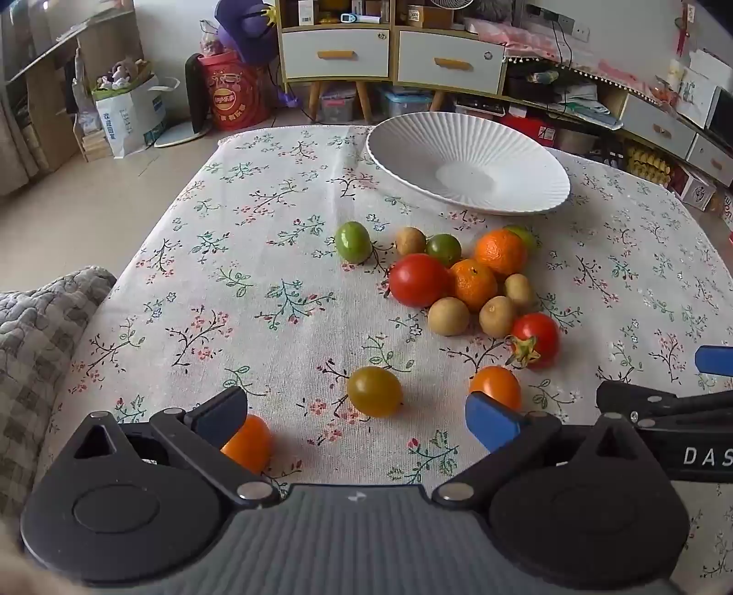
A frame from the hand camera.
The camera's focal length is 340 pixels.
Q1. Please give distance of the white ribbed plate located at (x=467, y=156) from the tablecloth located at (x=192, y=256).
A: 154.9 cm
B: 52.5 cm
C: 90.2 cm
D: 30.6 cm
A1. D

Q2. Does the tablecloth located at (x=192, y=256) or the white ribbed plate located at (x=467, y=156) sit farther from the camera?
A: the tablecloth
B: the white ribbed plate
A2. B

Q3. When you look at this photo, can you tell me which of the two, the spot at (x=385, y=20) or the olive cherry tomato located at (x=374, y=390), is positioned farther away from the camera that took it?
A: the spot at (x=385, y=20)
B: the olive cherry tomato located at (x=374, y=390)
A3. A

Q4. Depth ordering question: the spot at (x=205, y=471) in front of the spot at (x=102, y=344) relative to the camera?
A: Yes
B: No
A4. A

